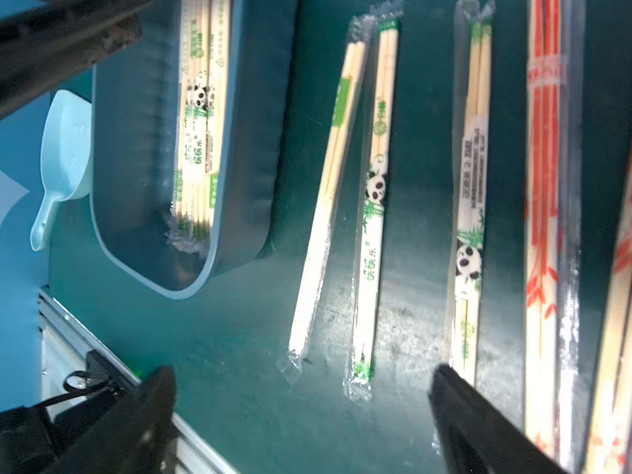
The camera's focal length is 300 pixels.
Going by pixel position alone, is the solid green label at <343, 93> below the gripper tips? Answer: no
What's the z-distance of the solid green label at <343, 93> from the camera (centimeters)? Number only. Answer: 18.8
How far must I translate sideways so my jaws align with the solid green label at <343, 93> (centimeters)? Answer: right by 2.8
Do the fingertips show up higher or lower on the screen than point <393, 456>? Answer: higher
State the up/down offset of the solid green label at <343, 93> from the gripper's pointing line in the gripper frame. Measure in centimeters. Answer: up by 7.1
